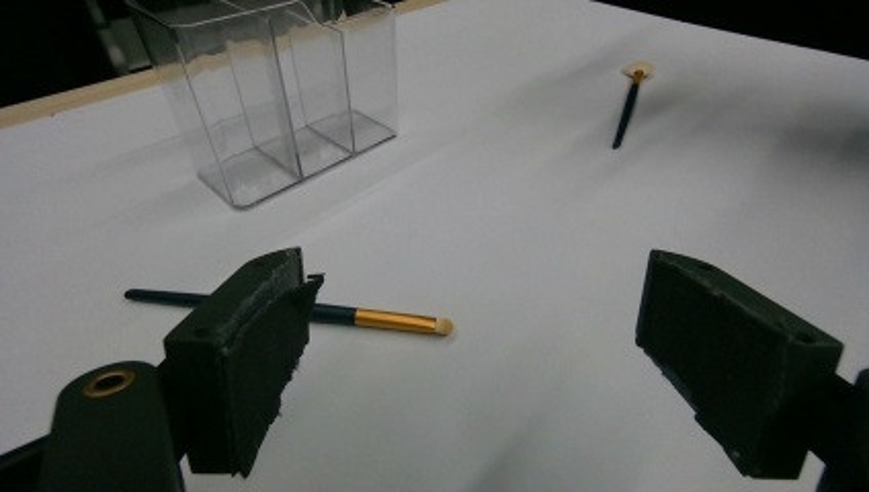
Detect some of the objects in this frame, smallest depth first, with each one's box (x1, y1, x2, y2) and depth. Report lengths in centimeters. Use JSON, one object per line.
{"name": "makeup brush", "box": [125, 289, 455, 336], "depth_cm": 19.7}
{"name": "clear plastic organizer", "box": [127, 0, 398, 207], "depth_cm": 22.8}
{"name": "makeup brush", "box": [613, 61, 654, 150], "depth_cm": 40.3}

